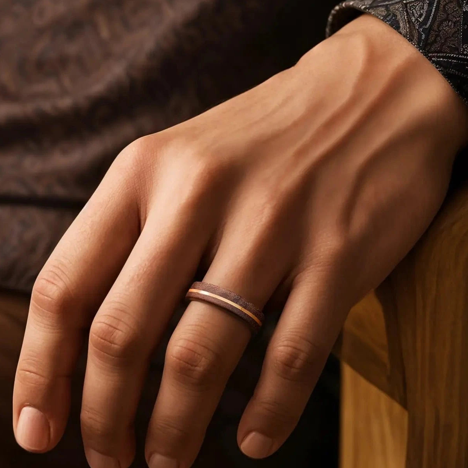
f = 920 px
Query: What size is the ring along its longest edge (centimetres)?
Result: 2.1 cm.
